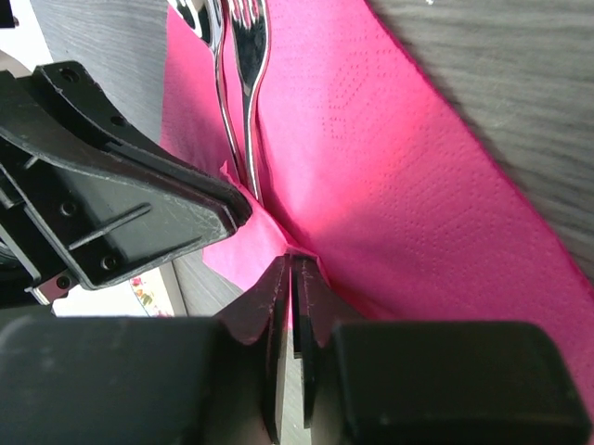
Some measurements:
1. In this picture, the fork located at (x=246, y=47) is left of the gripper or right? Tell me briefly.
Left, no doubt.
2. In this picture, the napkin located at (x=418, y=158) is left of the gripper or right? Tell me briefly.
Right, no doubt.
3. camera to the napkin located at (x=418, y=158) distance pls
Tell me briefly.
Around 0.090 m.
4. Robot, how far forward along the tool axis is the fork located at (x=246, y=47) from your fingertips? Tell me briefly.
0.042 m more.
